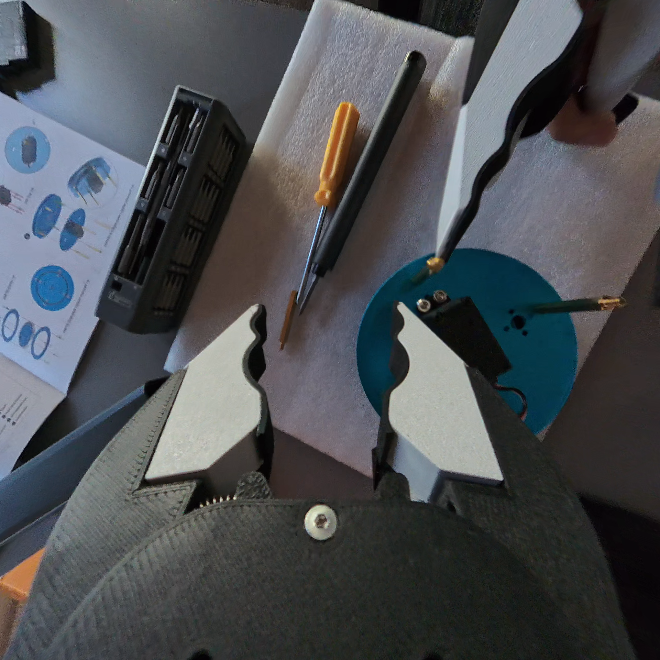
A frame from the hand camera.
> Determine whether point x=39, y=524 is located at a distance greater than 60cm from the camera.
No.
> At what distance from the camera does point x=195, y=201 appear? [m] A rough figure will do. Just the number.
0.20
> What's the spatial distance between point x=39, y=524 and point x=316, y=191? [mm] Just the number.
384
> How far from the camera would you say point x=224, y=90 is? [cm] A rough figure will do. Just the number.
22
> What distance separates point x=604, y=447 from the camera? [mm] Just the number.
190
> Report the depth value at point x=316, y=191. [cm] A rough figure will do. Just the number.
21
